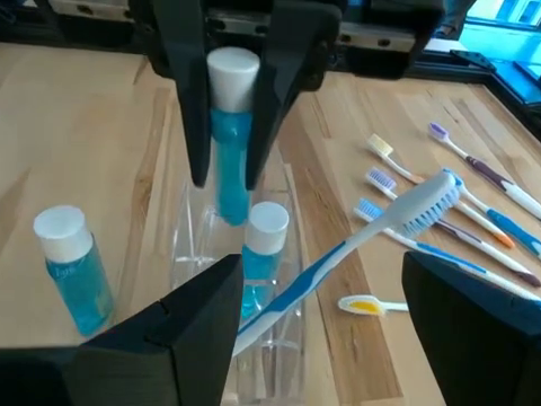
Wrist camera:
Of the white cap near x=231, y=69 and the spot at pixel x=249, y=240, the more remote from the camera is the spot at pixel x=249, y=240.
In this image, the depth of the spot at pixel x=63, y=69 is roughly 45.2 centimeters.
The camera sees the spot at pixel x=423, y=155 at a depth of 41.9 centimeters.
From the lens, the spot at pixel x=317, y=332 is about 25.3 centimeters away.
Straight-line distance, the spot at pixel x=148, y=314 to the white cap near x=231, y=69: 8.6 centimeters.
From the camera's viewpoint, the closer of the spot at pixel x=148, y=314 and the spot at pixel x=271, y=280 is the spot at pixel x=148, y=314.
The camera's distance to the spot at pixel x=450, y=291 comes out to 7.7 centimeters.
